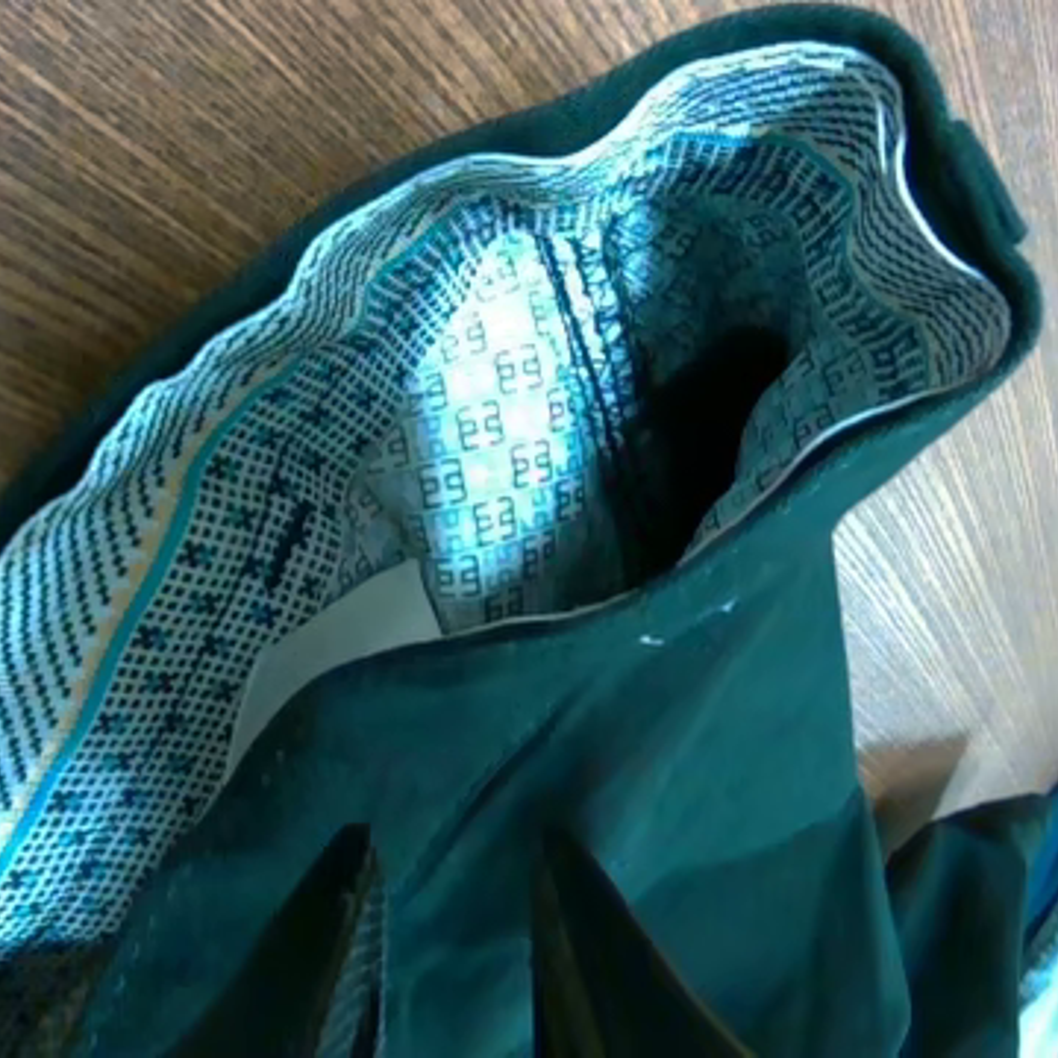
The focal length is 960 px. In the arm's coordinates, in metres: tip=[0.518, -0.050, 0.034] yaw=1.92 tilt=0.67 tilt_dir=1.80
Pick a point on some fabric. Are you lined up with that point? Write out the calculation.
Fabric: pixel (709, 245)
Spot straight below the gripper: (286, 688)
Gap right in the picture ~ 0.055 m
Gap up in the picture ~ 0.049 m
Picture right, in the arm's axes = (cos(yaw), sin(yaw)) = (cos(1.92), sin(1.92)) = (-0.342, 0.940)
Picture up, in the arm's axes = (-sin(yaw), cos(yaw)) = (-0.940, -0.342)
Move = gap right * picture right + gap up * picture up = 0.055 * (-0.342, 0.940) + 0.049 * (-0.940, -0.342) = (-0.065, 0.035) m
Goal = tip + move = (0.518, -0.050) + (-0.065, 0.035) = (0.453, -0.015) m
Length of the move = sqrt((-0.065)**2 + 0.035**2) = 0.074 m
Lined up (within 0.02 m)? 0.074 >= 0.02, so no
